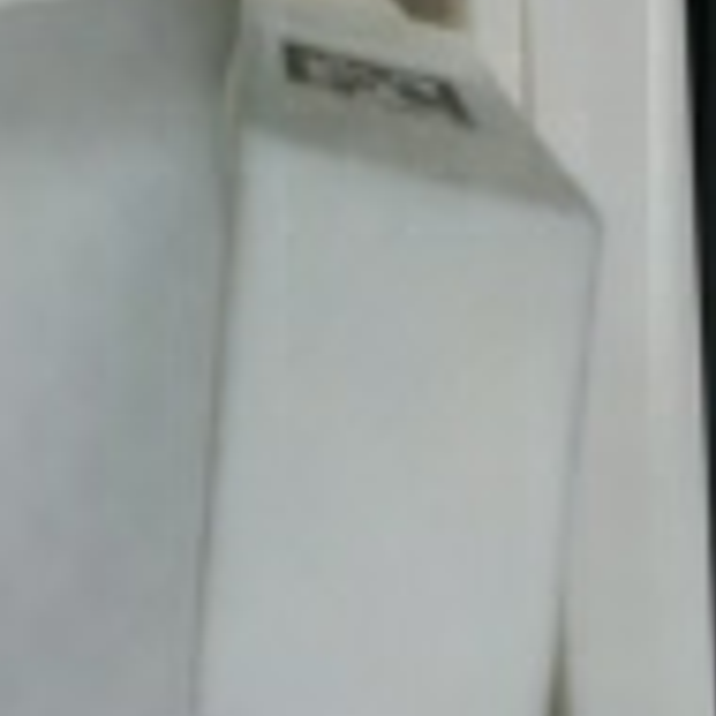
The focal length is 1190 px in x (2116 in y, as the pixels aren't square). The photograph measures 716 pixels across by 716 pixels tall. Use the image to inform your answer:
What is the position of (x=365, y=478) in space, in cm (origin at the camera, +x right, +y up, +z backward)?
(0.1, -0.6, -10.2)

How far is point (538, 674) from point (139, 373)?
0.328 ft

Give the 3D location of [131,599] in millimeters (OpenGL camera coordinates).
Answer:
(-37, -23, -197)

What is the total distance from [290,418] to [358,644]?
13mm

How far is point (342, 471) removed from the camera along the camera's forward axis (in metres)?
0.10

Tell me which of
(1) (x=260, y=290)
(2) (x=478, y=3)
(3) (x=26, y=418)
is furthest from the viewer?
(3) (x=26, y=418)

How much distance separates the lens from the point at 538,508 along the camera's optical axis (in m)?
0.10

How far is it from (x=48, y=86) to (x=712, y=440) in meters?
0.11

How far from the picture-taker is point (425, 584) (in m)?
0.10

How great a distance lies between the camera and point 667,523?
0.567 ft

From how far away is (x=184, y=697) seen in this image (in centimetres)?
20.1

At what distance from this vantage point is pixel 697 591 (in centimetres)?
17.4

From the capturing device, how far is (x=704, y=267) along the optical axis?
7.77 inches

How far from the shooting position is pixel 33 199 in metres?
0.19

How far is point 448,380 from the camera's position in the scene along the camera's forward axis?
0.337 feet

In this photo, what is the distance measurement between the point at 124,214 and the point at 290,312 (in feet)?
0.31

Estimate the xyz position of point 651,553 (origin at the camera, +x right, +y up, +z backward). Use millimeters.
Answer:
(41, -15, -173)

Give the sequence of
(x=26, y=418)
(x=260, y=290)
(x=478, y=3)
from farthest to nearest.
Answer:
(x=26, y=418)
(x=478, y=3)
(x=260, y=290)

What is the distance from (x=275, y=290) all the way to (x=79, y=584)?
108 mm

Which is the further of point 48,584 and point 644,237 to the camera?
point 48,584

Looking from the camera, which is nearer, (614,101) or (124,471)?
(614,101)

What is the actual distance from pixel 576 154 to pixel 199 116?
0.192ft

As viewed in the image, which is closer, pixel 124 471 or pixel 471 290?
pixel 471 290
